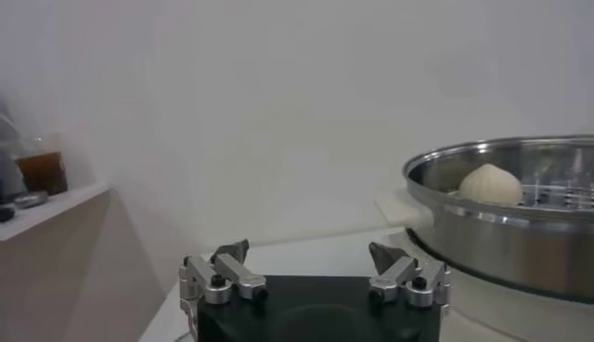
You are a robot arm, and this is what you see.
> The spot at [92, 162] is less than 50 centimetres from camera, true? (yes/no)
No
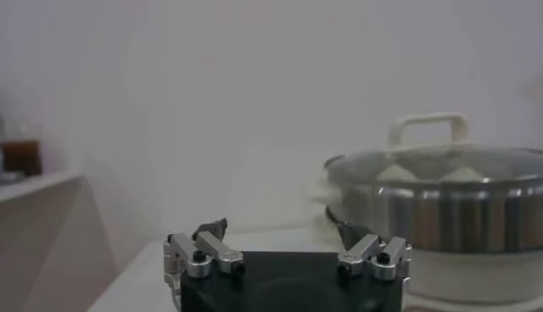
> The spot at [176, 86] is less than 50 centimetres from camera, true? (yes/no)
No
